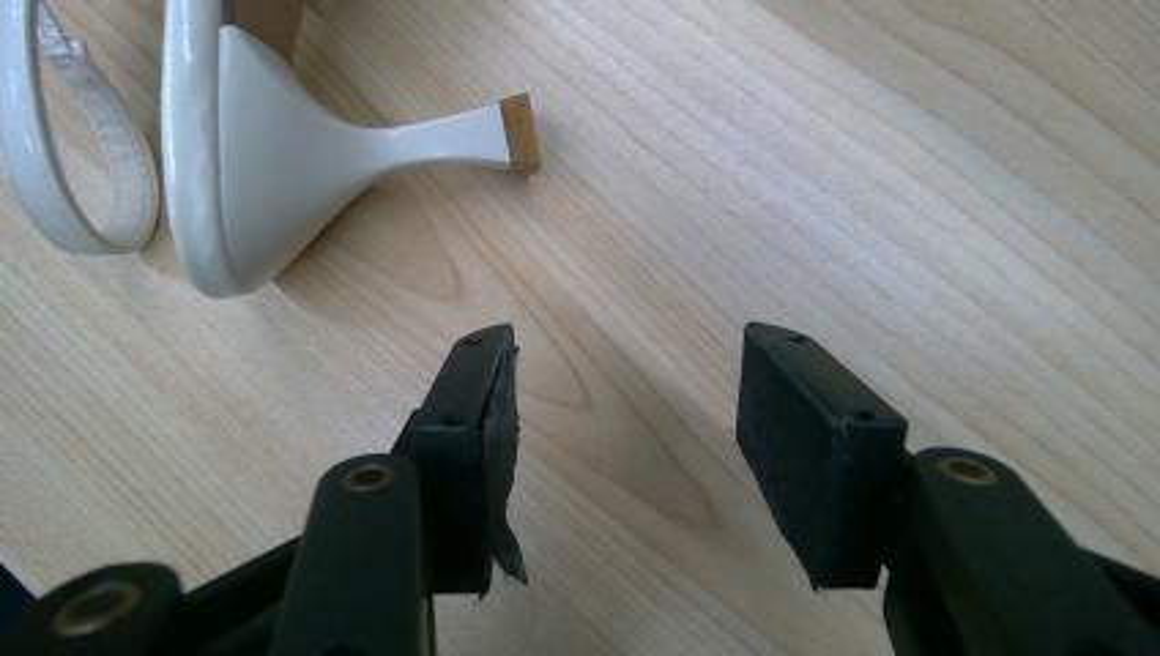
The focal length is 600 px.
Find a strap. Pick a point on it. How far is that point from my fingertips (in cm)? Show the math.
Where the fingertips would meet: at (626, 362), depth ≈ 11.2 cm
Strap: at (31, 159), depth ≈ 10.8 cm
Ahead = object depth − fingertip depth = 10.8 − 11.2 = -0.4 cm
Right of the fingertips ≈ -10.9 cm
Down from the fingertips ≈ -3.7 cm
Straight-line distance = √(ahead² + right² + down²) = √((-0.4)² + (-10.9)² + (-3.7)²) = 11.5 cm
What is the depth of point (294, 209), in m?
0.11
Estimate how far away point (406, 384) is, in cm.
14.1
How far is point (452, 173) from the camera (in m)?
0.14
